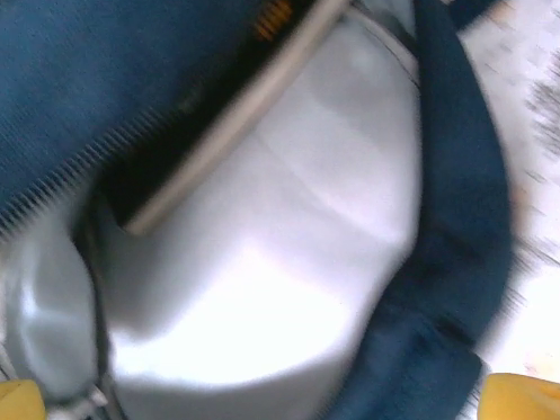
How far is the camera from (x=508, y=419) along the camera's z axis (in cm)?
8.5

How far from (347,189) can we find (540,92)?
98 mm

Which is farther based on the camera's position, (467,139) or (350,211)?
(350,211)

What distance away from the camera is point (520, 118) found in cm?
20.5

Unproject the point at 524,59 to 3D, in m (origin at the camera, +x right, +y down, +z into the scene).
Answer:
(0.112, -0.069, 0.209)

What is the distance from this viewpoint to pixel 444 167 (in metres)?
0.199

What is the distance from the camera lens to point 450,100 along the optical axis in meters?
0.203

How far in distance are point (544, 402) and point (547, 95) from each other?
166mm

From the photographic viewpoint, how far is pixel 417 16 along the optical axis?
0.210 metres

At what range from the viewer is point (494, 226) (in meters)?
0.189

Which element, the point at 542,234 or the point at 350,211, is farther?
the point at 350,211

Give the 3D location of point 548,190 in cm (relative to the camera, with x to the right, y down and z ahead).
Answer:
(11.4, -0.8, 19.2)

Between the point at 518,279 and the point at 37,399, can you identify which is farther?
the point at 518,279

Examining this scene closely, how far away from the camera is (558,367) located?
0.577ft

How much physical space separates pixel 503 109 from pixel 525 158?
26mm

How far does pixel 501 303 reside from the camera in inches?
7.40

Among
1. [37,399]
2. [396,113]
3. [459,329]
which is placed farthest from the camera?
[396,113]

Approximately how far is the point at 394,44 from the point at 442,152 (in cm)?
7.7

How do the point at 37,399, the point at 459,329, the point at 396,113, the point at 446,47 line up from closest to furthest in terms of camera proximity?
the point at 37,399
the point at 459,329
the point at 446,47
the point at 396,113

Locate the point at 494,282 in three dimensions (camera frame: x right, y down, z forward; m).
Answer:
(0.089, 0.030, 0.186)

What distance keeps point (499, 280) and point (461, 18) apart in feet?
0.442

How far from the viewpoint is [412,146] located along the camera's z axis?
0.753ft

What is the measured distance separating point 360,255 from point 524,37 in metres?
0.127
